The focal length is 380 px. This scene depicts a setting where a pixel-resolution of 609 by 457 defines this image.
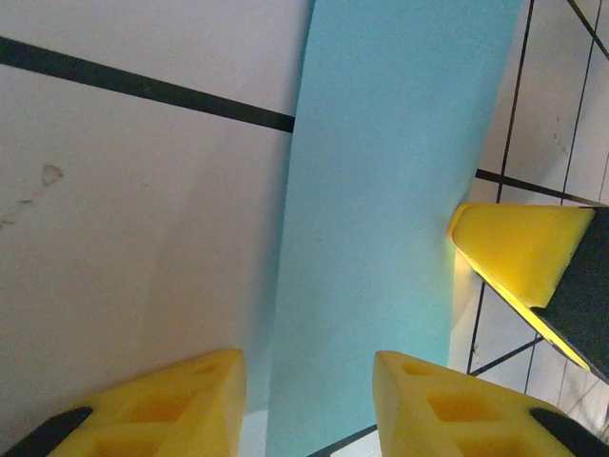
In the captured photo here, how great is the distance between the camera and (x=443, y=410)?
72 millimetres

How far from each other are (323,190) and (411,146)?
42 millimetres

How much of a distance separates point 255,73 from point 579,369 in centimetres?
42.4

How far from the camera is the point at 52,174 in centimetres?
6.3

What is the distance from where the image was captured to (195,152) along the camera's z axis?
0.08 metres

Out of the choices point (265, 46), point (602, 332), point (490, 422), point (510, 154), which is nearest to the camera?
point (490, 422)

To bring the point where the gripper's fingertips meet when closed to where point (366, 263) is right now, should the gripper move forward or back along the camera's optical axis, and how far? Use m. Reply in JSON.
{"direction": "forward", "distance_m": 0.027}

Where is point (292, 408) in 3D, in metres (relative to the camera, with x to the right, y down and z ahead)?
(-0.003, 0.052, 0.110)

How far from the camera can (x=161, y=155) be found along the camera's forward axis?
0.07 metres

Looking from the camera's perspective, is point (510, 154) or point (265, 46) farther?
point (510, 154)

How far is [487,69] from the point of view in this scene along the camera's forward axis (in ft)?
0.50

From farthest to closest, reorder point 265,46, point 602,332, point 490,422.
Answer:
point 602,332 → point 265,46 → point 490,422

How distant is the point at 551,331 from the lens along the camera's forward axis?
0.384 feet

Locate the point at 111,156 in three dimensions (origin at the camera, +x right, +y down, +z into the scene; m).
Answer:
(-0.035, -0.014, 0.068)

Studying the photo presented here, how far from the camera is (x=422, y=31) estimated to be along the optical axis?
4.73 inches

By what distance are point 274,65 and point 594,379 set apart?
50.9 centimetres

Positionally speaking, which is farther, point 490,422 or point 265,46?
point 265,46

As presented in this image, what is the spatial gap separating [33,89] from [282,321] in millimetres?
74

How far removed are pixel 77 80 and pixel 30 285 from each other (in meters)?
0.04

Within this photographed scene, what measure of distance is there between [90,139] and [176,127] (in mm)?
16

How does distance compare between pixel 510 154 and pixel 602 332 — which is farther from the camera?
pixel 510 154

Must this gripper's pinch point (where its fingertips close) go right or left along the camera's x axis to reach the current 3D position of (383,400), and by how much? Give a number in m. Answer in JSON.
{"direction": "right", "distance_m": 0.017}

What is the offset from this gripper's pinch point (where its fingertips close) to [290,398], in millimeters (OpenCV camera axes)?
(-5, 15, 16)

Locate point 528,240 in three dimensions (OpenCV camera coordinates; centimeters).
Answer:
(7.2, 0.3, 11.8)

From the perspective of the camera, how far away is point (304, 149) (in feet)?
0.32

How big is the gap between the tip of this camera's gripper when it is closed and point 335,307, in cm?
2.5

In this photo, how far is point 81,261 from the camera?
0.223ft
